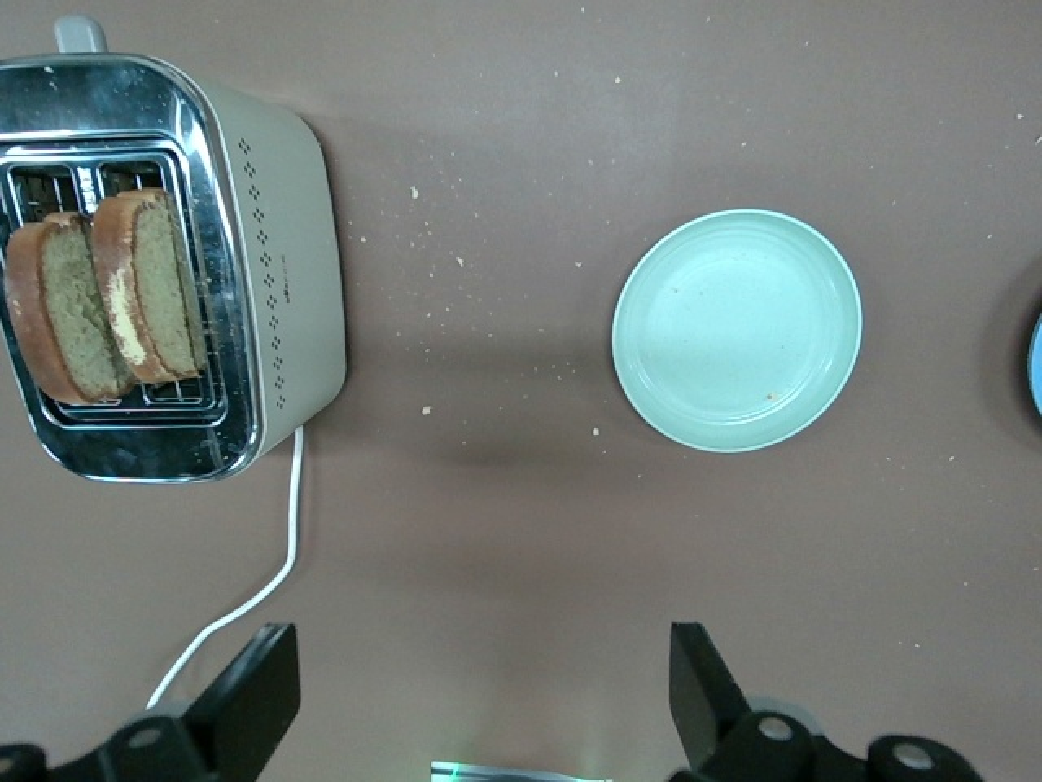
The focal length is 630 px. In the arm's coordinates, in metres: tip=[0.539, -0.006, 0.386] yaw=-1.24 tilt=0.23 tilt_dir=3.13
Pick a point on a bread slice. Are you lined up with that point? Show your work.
Bread slice: pixel (56, 310)
Spot straight below the gripper: (549, 333)
Offset right in the image ≈ -0.248 m
Offset up in the image ≈ 0.059 m
Image right, in the arm's axes = (cos(yaw), sin(yaw)) = (cos(-1.24), sin(-1.24)) = (0.325, -0.946)
Image up, in the arm's axes = (-sin(yaw), cos(yaw)) = (0.946, 0.325)
Move = offset right × image right + offset up × image up = -0.248 × (0.325, -0.946) + 0.059 × (0.946, 0.325) = (-0.025, 0.254) m
New position = tip + move = (0.539, -0.006) + (-0.025, 0.254) = (0.514, 0.248) m
Distance to move = √((-0.025)² + 0.254²) = 0.255 m
Lined up (within 0.02 m)? 0.255 ≥ 0.02, so no
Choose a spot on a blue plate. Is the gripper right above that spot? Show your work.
Blue plate: pixel (736, 329)
Spot straight below the gripper: (549, 333)
Offset right in the image ≈ 0.155 m
Offset up in the image ≈ 0.003 m
Image right, in the arm's axes = (cos(yaw), sin(yaw)) = (cos(-1.24), sin(-1.24)) = (0.325, -0.946)
Image up, in the arm's axes = (-sin(yaw), cos(yaw)) = (0.946, 0.325)
Move = offset right × image right + offset up × image up = 0.155 × (0.325, -0.946) + 0.003 × (0.946, 0.325) = (0.053, -0.146) m
New position = tip + move = (0.539, -0.006) + (0.053, -0.146) = (0.592, -0.152) m
Distance to move = √(0.053² + (-0.146)²) = 0.155 m
Lined up (within 0.02 m)? 0.155 ≥ 0.02, so no
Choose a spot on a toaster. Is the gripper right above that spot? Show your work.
Toaster: pixel (100, 123)
Spot straight below the gripper: (549, 333)
Offset right in the image ≈ -0.234 m
Offset up in the image ≈ 0.153 m
Image right, in the arm's axes = (cos(yaw), sin(yaw)) = (cos(-1.24), sin(-1.24)) = (0.325, -0.946)
Image up, in the arm's axes = (-sin(yaw), cos(yaw)) = (0.946, 0.325)
Move = offset right × image right + offset up × image up = -0.234 × (0.325, -0.946) + 0.153 × (0.946, 0.325) = (0.069, 0.271) m
New position = tip + move = (0.539, -0.006) + (0.069, 0.271) = (0.608, 0.265) m
Distance to move = √(0.069² + 0.271²) = 0.280 m
Lined up (within 0.02 m)? 0.280 ≥ 0.02, so no
